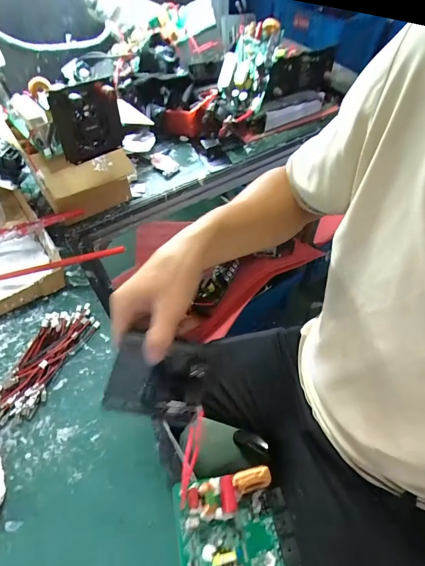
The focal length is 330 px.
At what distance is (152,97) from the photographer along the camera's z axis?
749 mm

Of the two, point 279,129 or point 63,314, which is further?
point 279,129

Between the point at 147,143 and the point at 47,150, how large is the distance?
30.2 cm

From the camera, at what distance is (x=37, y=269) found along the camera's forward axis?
0.501m

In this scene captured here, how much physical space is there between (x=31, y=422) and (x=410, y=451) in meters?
0.424

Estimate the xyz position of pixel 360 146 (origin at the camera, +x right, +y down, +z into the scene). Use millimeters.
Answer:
(132, -122, 290)

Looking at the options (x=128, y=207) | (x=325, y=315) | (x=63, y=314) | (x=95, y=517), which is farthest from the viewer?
(x=128, y=207)

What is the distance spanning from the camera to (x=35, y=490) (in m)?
0.347

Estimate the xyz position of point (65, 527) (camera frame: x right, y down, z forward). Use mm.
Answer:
(-149, 248, 330)

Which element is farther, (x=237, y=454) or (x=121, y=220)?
(x=121, y=220)

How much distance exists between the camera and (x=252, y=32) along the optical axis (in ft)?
2.170

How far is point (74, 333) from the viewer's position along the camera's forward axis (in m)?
0.453

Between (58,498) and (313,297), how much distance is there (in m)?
1.186

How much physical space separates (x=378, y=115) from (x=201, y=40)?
0.577m

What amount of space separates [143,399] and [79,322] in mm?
195

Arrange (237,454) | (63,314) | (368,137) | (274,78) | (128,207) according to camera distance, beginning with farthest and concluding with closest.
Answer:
1. (274,78)
2. (128,207)
3. (237,454)
4. (63,314)
5. (368,137)

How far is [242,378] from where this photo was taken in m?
0.611

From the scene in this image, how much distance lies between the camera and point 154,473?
36.9 cm

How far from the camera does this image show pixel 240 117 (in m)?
0.688

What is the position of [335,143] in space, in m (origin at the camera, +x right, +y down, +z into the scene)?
(0.119, -0.134, 0.314)

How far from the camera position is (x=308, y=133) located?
74.3 centimetres

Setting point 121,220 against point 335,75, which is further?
point 335,75

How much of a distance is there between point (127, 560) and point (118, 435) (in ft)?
0.384
